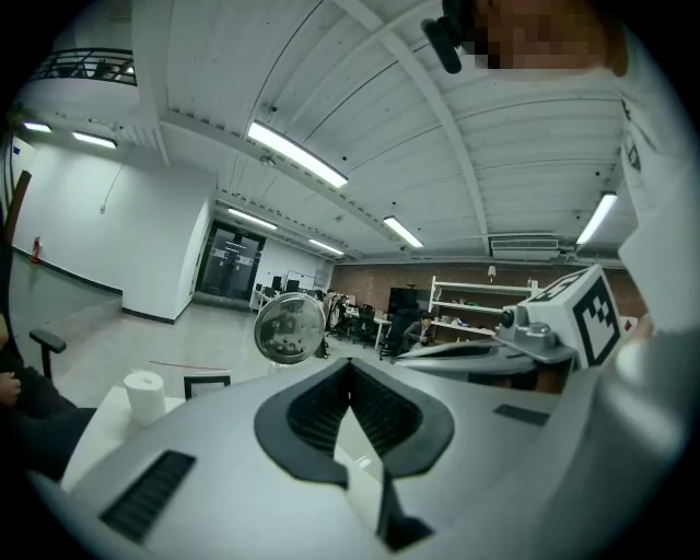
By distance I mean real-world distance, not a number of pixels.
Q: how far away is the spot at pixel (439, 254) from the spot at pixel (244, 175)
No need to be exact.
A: Approx. 15 feet
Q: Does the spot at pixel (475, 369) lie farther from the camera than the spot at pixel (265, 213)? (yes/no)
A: No
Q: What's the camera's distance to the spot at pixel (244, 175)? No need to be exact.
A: Approx. 8 feet
